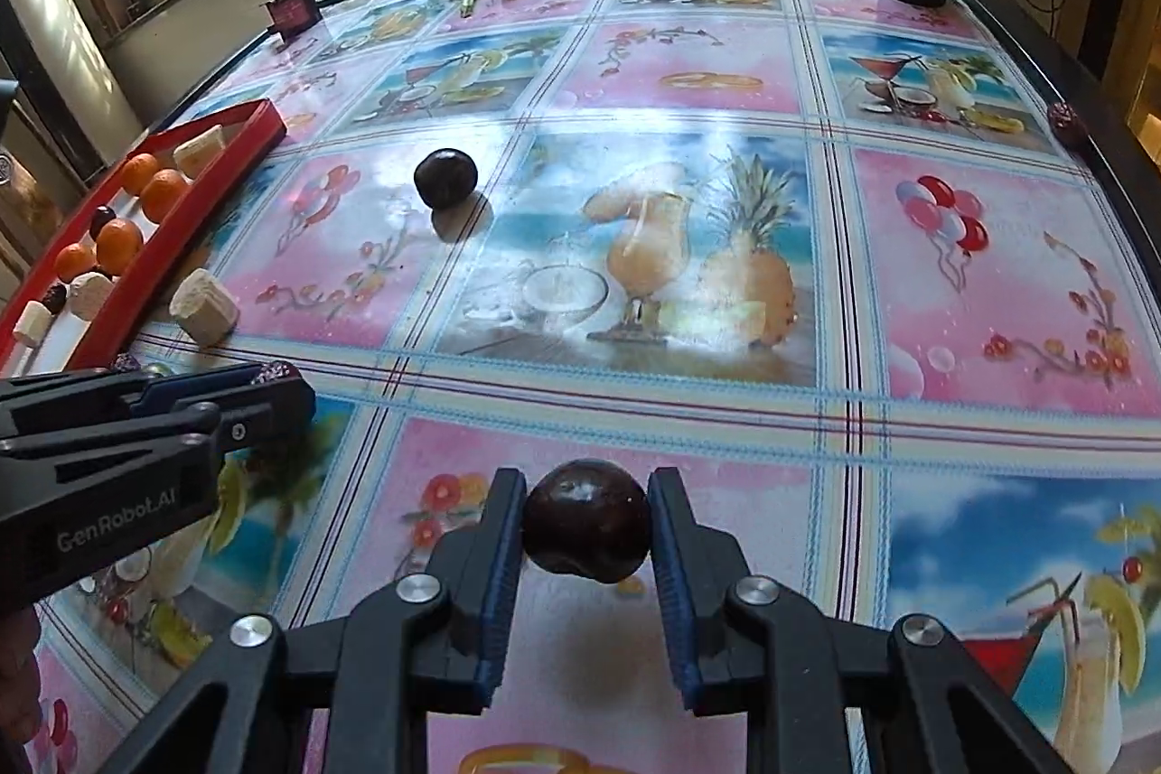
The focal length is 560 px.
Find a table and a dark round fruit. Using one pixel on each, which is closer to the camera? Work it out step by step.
Table: at (997, 294), depth ≈ 15.4 cm
Dark round fruit: at (587, 529), depth ≈ 10.1 cm
Depths: 10.1 < 15.4
Closer: dark round fruit
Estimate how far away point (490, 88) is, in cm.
29.0
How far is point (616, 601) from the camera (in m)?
0.126
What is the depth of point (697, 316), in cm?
17.3
